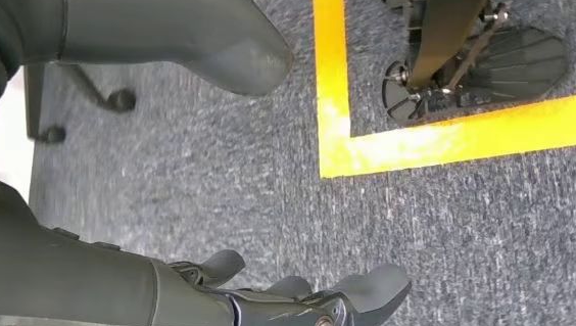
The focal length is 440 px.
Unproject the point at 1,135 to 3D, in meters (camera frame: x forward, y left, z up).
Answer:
(1.367, 0.893, 0.086)

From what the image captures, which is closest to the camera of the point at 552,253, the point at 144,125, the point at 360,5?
the point at 552,253

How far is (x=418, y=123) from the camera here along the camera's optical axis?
65.7 cm

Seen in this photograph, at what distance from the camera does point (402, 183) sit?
26.04 inches

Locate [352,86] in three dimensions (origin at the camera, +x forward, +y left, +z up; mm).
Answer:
(736, -108, 127)

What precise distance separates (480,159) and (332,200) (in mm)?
242

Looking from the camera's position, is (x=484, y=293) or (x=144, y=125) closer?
(x=484, y=293)

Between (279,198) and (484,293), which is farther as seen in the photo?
(279,198)

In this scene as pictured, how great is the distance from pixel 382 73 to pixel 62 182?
1.04 metres

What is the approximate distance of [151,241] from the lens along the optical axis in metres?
1.02

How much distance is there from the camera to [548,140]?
54.9cm

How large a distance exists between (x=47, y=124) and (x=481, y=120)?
1.33 metres

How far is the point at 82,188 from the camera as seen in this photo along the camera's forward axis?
1.24 metres

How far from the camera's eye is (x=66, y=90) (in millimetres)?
1364

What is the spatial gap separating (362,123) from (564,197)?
0.30 m

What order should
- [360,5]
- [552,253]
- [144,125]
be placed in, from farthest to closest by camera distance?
[144,125] → [360,5] → [552,253]

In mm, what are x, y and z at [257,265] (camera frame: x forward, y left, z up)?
(816, 56, -191)

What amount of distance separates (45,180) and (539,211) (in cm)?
137.4

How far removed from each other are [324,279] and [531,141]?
374 mm

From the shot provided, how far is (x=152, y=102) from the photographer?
107.7 cm

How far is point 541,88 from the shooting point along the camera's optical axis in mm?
553

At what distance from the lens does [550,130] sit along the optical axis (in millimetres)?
549

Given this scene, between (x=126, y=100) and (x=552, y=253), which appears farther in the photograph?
(x=126, y=100)
